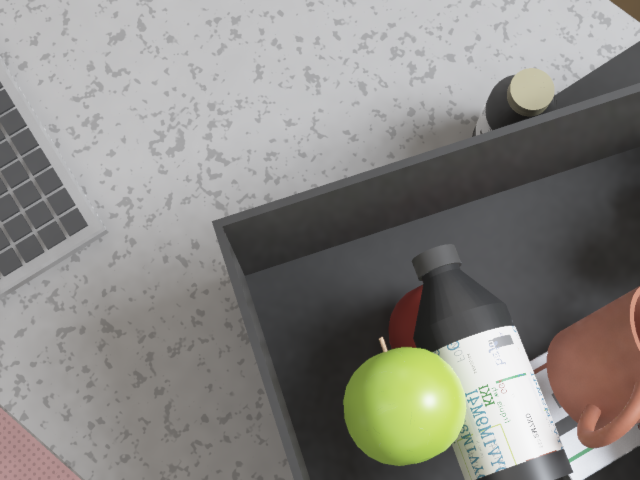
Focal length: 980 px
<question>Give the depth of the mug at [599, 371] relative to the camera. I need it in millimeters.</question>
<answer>586 mm</answer>
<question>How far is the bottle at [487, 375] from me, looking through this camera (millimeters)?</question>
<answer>591 mm</answer>
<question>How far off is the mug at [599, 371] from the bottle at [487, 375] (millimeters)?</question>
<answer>66 mm</answer>
